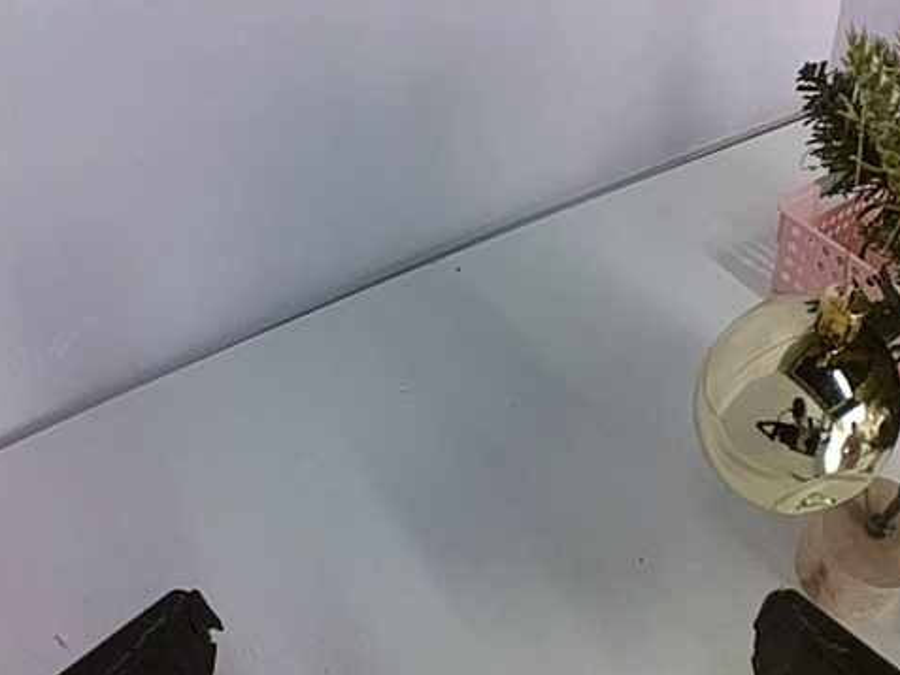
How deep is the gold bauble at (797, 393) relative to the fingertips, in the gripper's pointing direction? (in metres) 0.058 m forward.
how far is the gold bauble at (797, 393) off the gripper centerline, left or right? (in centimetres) Maybe 7.4 cm to the right.
